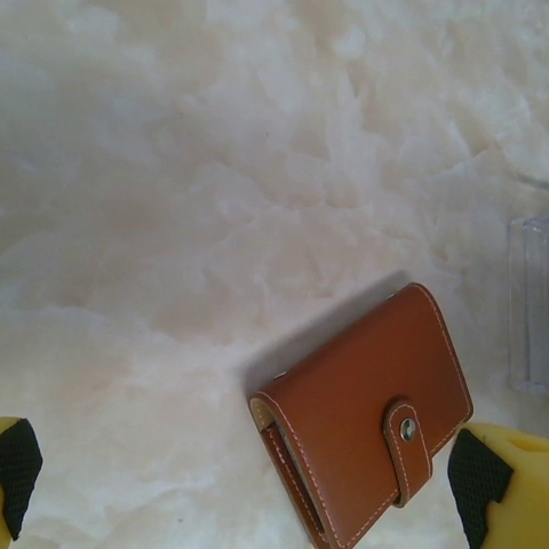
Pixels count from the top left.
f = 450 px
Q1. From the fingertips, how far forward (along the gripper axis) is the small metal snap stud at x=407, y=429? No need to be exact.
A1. Around 7 cm

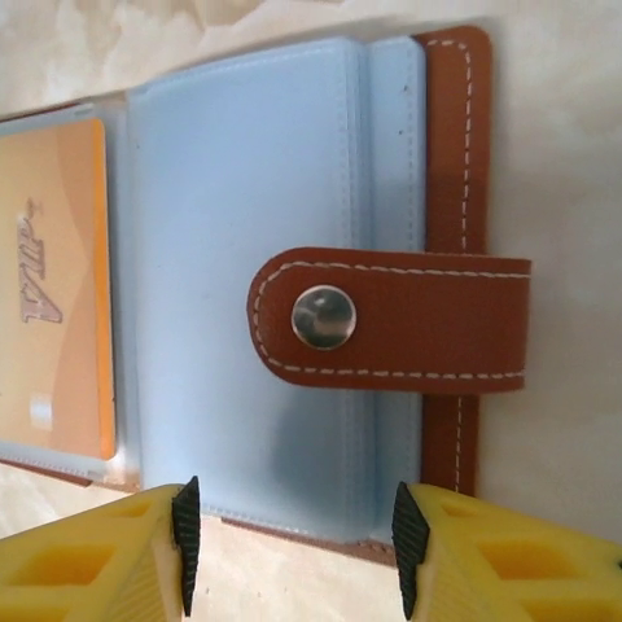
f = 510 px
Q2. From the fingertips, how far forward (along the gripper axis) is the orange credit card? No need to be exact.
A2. Around 6 cm

